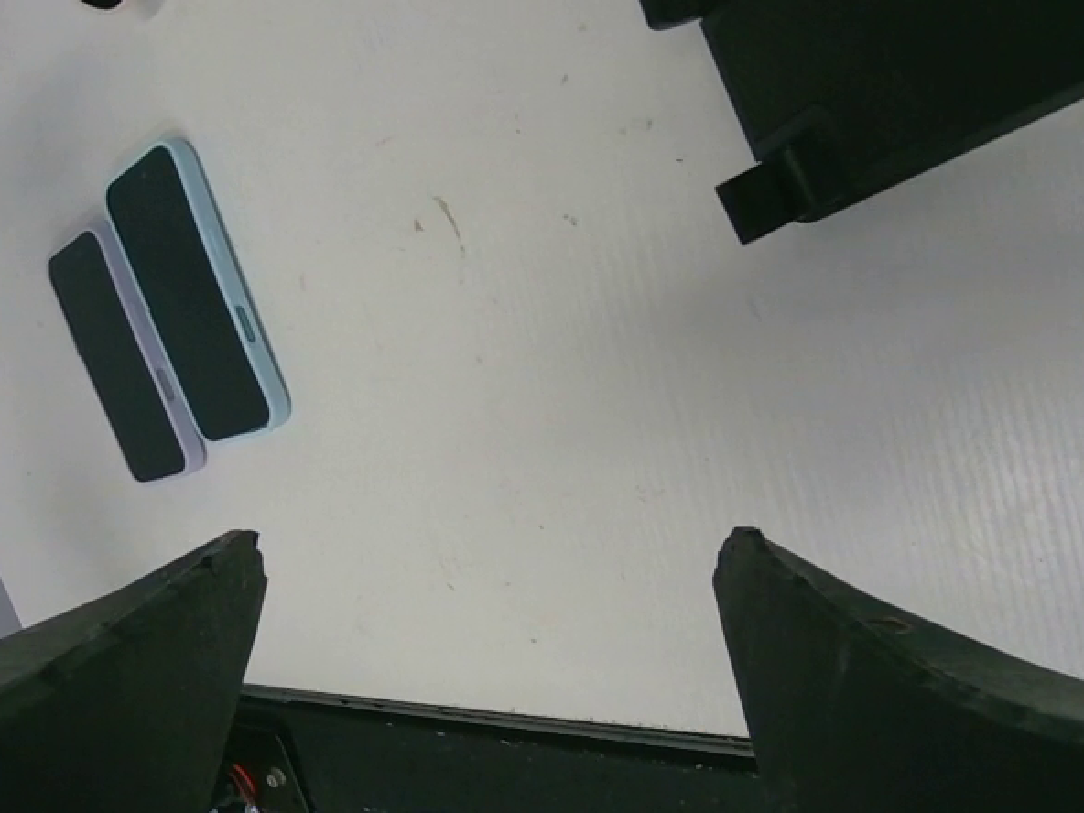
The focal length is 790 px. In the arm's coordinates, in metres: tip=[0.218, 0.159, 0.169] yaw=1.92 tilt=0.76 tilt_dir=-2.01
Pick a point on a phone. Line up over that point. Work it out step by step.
Phone: pixel (162, 211)
Going straight down, the gripper lands at: (753, 362)
Gap right in the image: about -0.298 m
Gap up in the image: about 0.040 m
Image right, in the arm's axes = (cos(yaw), sin(yaw)) = (cos(1.92), sin(1.92)) = (-0.342, 0.940)
Image up, in the arm's axes = (-sin(yaw), cos(yaw)) = (-0.940, -0.342)
Move = gap right * image right + gap up * image up = -0.298 * (-0.342, 0.940) + 0.040 * (-0.940, -0.342) = (0.064, -0.294) m
Target = tip + move = (0.218, 0.159) + (0.064, -0.294) = (0.282, -0.135) m
Length of the move = sqrt(0.064^2 + (-0.294)^2) = 0.301 m
Lined up before moving (within 0.02 m)? 0.301 >= 0.02, so no
